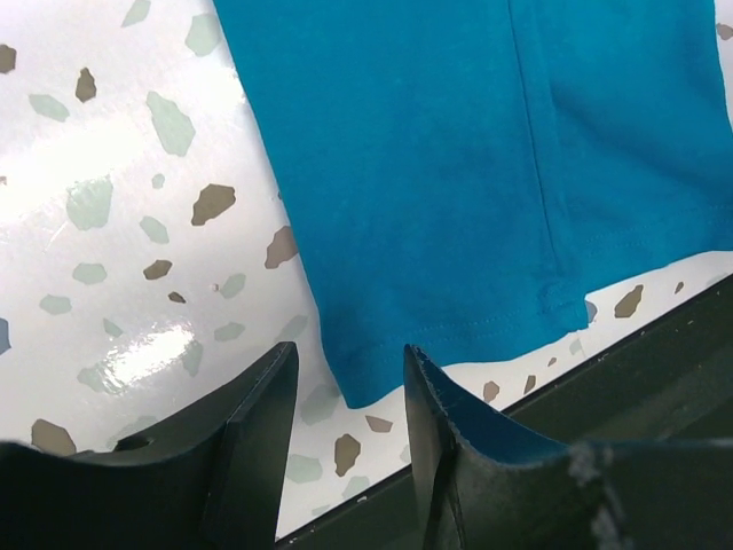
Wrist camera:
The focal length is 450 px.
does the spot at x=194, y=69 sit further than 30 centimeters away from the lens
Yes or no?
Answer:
no
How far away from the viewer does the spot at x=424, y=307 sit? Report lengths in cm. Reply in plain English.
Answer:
The spot at x=424, y=307 sits about 18.6 centimeters away.
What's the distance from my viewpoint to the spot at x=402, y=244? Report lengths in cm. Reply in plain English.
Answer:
Roughly 17.9 centimeters.
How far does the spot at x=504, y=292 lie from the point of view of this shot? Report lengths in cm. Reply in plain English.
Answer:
19.4 centimeters.
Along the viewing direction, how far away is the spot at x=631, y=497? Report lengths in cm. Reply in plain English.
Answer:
About 3.1 centimeters from the camera.
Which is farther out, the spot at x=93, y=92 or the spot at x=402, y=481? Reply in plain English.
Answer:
The spot at x=402, y=481, it's more distant.
